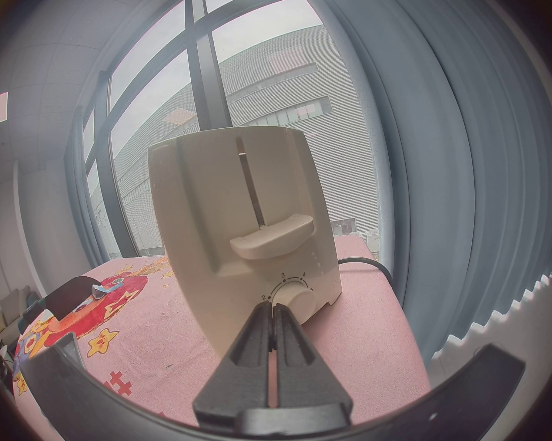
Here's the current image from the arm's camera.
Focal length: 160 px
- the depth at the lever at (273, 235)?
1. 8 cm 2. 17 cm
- 1
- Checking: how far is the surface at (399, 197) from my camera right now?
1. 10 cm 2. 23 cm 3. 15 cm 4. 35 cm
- 4
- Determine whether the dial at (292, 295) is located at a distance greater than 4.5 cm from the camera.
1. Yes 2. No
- 1
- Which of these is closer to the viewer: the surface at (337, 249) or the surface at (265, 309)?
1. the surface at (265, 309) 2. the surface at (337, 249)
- 1
